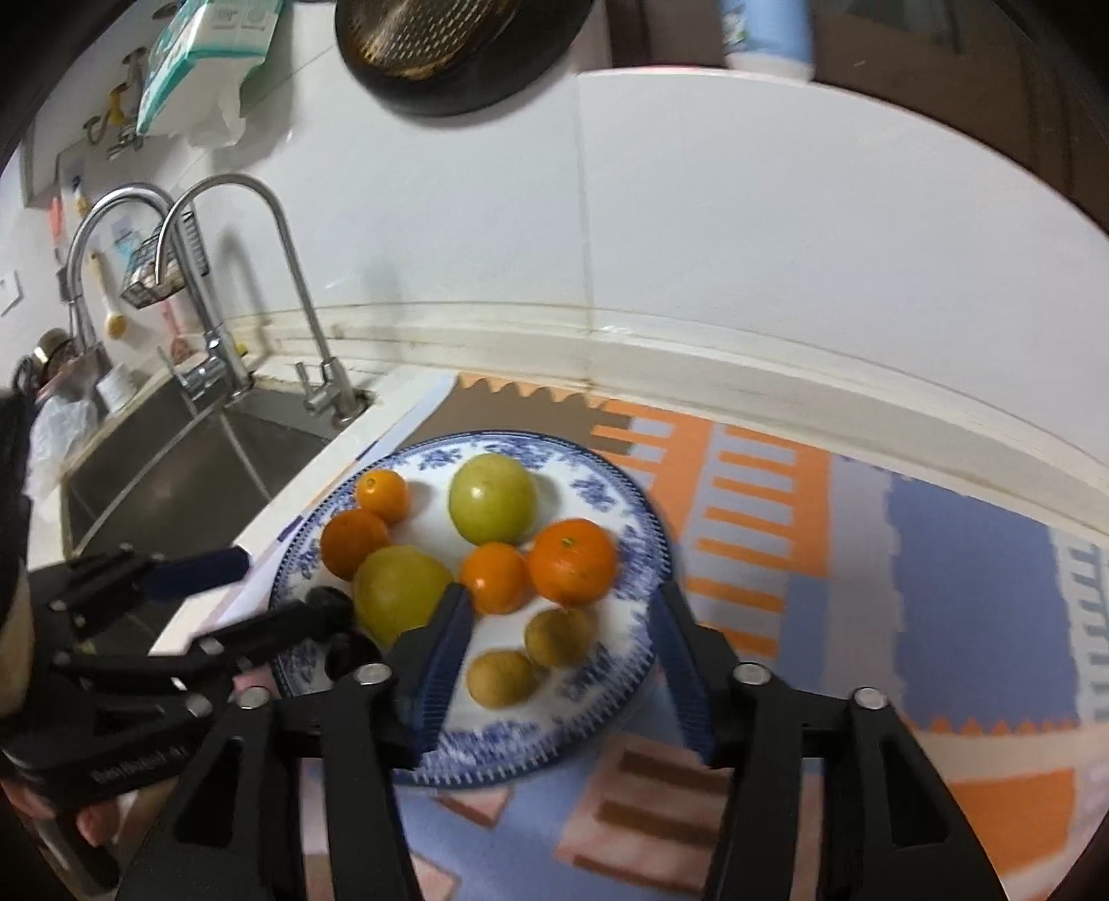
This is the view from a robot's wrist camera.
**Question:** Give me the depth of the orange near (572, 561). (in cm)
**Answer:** 18.1 centimeters

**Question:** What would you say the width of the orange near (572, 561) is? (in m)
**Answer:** 0.040 meters

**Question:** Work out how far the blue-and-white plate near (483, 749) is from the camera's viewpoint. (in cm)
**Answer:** 14.0 centimeters

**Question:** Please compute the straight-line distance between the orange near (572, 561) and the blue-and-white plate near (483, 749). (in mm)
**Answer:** 88 millimeters

